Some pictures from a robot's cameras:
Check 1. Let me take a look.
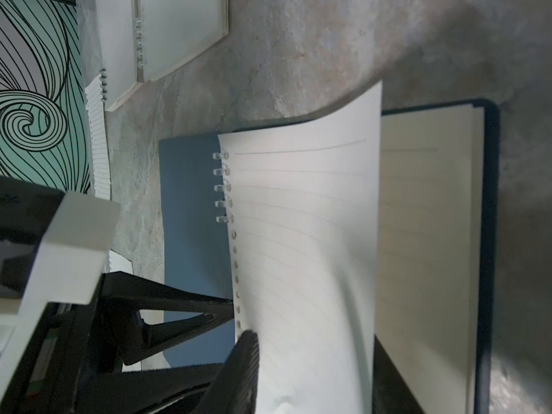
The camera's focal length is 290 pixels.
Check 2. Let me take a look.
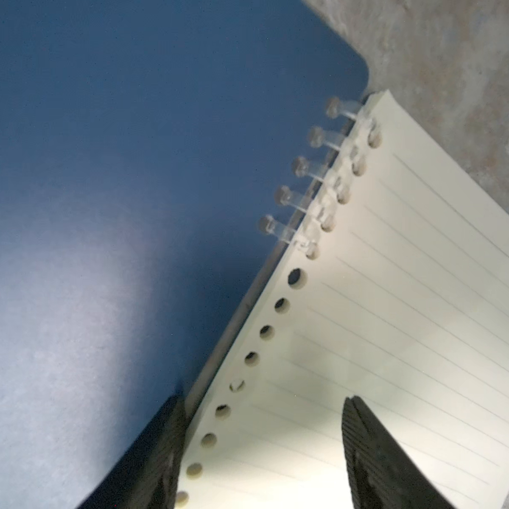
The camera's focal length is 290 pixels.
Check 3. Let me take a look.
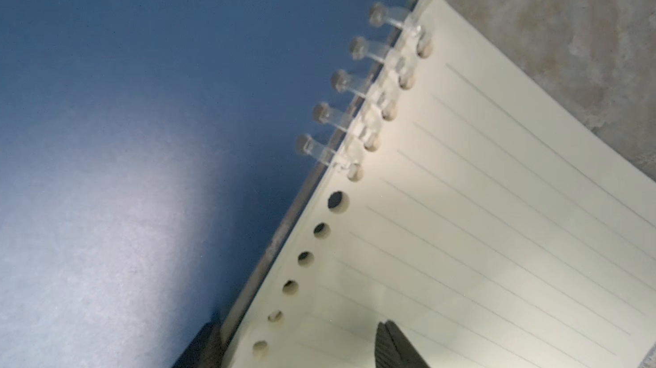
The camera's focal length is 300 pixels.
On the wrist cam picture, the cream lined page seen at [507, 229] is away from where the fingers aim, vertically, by 2 centimetres up.
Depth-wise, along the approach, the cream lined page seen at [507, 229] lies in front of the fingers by 3 centimetres.
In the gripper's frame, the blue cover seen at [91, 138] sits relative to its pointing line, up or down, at 6 centimetres up.
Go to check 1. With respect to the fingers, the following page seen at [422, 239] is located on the right.
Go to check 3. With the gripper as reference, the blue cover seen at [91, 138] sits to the left.
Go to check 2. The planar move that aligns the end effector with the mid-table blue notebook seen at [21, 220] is 7 centimetres left and 6 centimetres up.
